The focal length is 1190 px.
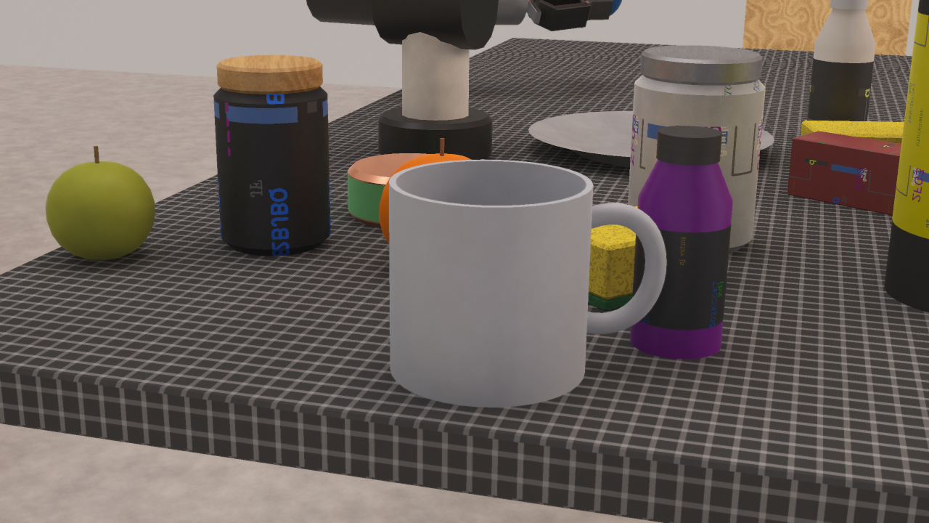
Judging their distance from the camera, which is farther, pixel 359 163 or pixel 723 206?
pixel 359 163

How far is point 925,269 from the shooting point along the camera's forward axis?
64.1 cm

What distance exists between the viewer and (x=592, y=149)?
1.02 m

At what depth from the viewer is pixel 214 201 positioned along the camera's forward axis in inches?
33.57

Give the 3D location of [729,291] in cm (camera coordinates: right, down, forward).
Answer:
(15.0, 1.7, 67.4)

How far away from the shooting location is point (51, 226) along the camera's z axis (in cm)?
69.8

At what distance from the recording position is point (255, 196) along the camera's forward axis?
71.1cm

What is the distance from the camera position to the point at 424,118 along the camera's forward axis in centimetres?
97.3

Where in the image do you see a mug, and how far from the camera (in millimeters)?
(501, 280), 502 millimeters

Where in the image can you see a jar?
(272, 154)

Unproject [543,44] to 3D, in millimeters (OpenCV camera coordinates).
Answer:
(115, -316, 1741)

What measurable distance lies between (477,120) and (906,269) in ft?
1.35

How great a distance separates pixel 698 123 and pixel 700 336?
18.1 cm

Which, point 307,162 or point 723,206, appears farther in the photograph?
point 307,162

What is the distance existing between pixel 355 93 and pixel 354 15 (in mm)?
4339

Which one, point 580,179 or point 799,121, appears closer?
point 580,179

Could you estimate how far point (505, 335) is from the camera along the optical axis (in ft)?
1.67

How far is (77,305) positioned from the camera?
2.096 ft

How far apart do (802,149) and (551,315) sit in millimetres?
430
